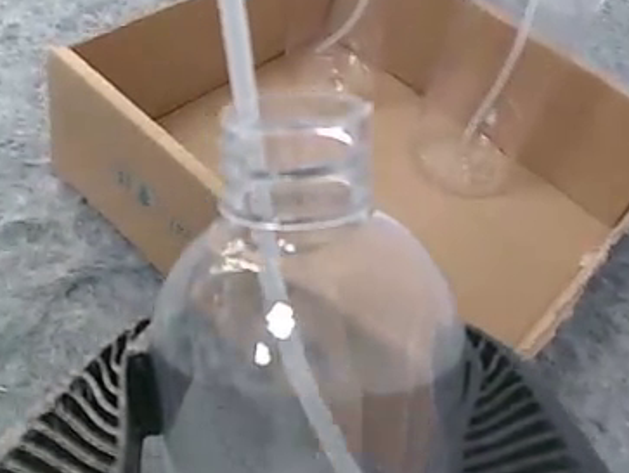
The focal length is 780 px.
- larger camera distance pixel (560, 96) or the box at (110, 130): pixel (560, 96)
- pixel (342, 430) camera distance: 10.3 cm
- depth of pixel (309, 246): 10.2 cm
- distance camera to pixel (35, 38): 31.0 cm
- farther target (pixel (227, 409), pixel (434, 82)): pixel (434, 82)
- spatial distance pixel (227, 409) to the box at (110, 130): 13.8 cm
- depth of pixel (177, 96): 29.3 cm
